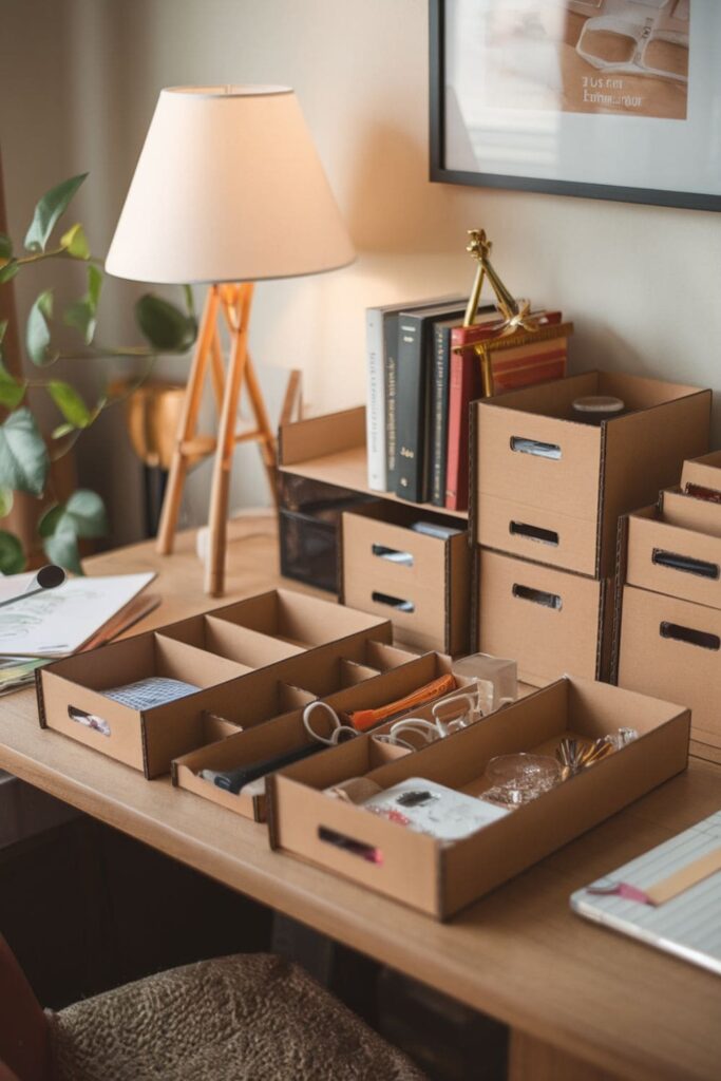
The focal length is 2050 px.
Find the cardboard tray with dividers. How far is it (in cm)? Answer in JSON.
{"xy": [217, 674], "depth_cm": 191.5}
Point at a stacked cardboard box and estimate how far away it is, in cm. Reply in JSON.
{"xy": [567, 510], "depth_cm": 192.0}
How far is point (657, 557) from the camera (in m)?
1.850
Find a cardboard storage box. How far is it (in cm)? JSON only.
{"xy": [462, 772], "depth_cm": 176.2}
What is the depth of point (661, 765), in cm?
176.0
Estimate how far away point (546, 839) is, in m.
1.659
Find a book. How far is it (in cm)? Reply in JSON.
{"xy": [416, 398], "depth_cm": 206.0}
